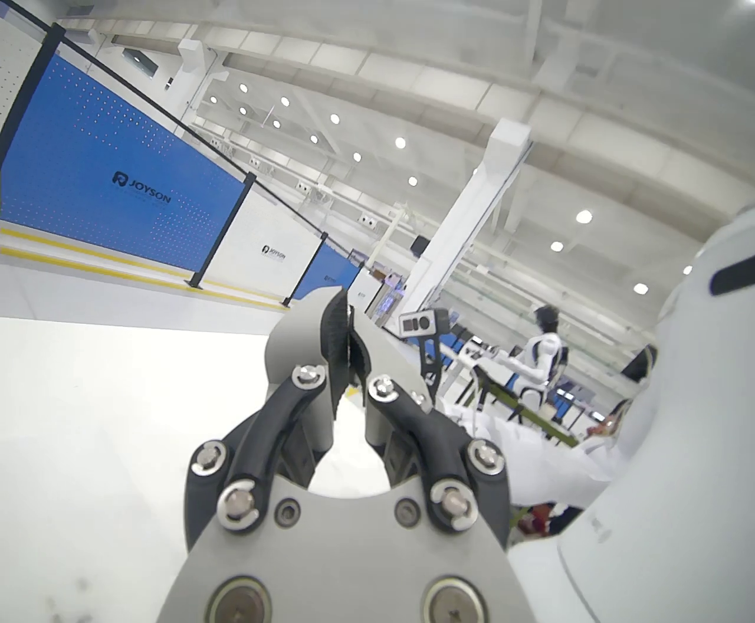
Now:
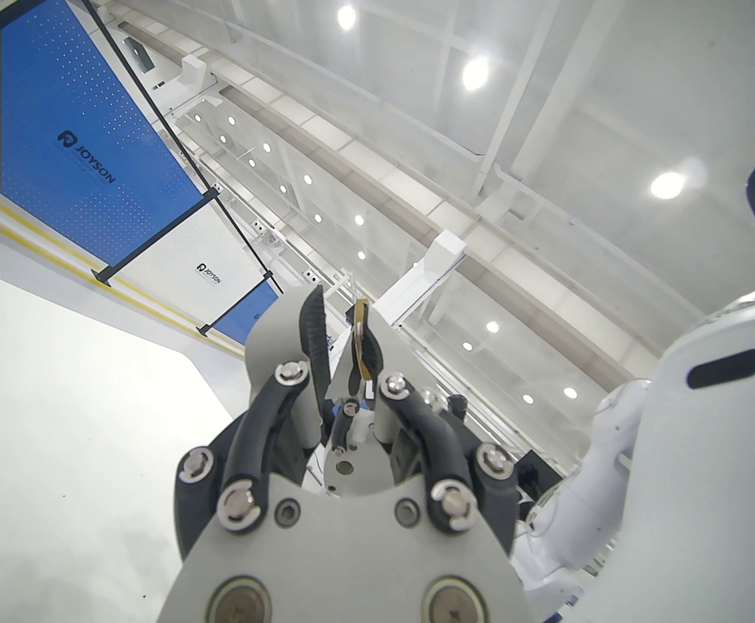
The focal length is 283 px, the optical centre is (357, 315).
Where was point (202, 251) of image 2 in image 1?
[261, 234]
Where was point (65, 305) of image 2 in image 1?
[176, 316]
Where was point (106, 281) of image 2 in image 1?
[198, 285]
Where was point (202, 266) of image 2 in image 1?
[265, 248]
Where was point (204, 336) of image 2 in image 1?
[288, 307]
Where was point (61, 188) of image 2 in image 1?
[134, 222]
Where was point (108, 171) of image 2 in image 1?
[162, 193]
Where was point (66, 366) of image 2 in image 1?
[194, 374]
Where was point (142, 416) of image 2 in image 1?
[255, 394]
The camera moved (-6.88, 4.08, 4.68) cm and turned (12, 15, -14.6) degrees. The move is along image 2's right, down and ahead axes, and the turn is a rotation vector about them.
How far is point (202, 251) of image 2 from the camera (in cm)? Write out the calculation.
Same point in image 1: (261, 234)
Lens distortion: small
With the camera's turn undone = (261, 234) rotated by (-12, -15, 14.6) degrees = (195, 256)
Parallax in x = 195 - 202 = -7 px, too small to triangulate
Estimated depth ≈ 263.4 cm
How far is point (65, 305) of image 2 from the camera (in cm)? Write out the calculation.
Same point in image 1: (176, 316)
Lens distortion: too large to triangulate
Estimated depth ≈ 144.3 cm
